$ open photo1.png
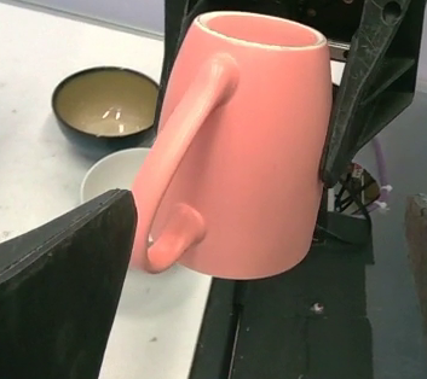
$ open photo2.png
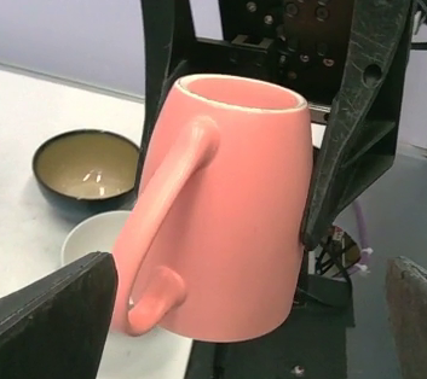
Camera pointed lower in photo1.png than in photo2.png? yes
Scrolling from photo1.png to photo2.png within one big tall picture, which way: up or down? up
